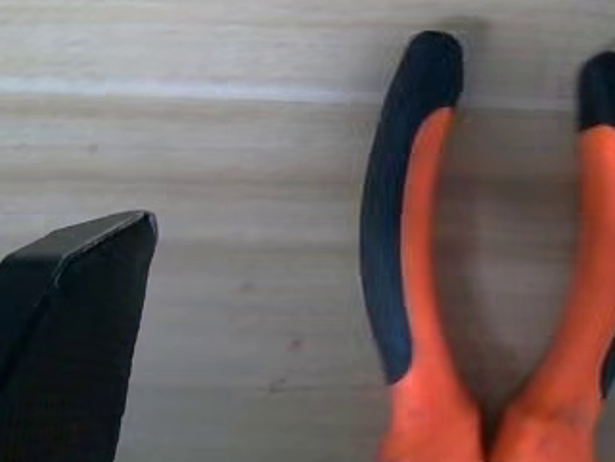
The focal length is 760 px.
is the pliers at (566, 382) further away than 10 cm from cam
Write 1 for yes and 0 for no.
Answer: 1
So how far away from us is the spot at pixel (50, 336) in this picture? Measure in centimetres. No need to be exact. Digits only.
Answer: 7
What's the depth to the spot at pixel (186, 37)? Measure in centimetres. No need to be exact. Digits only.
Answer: 17
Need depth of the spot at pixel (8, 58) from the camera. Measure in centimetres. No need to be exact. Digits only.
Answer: 17
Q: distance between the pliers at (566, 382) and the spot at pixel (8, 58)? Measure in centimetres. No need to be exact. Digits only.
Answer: 14
